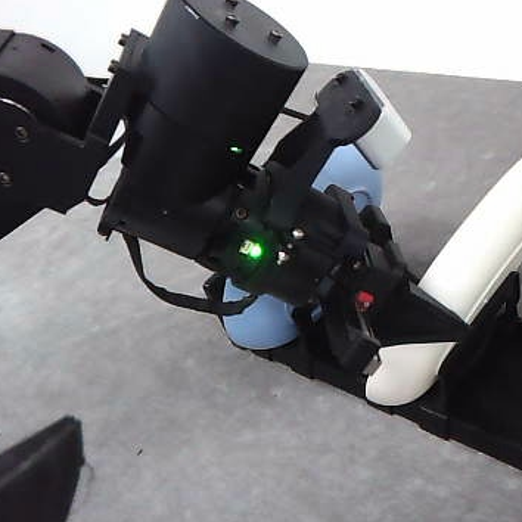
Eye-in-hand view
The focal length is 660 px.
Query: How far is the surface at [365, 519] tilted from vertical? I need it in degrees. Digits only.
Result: 90
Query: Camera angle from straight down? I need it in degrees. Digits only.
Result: 54
